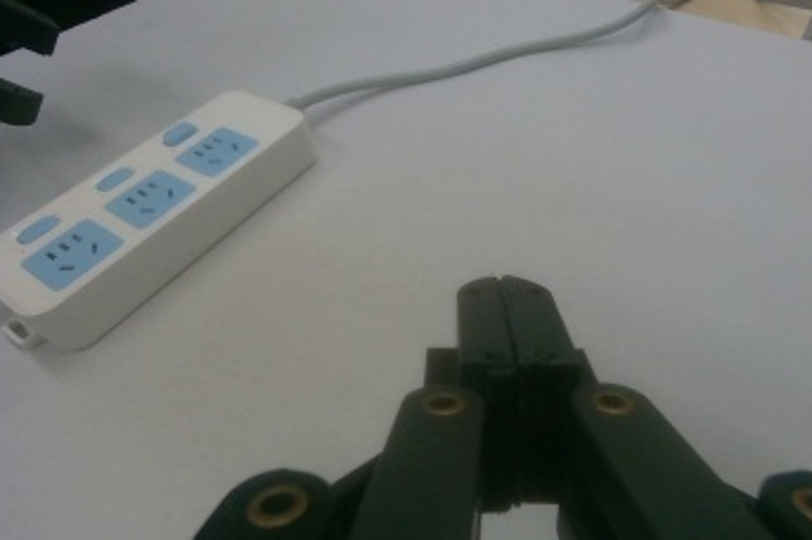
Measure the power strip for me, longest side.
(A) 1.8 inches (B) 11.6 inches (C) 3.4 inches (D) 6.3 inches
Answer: D
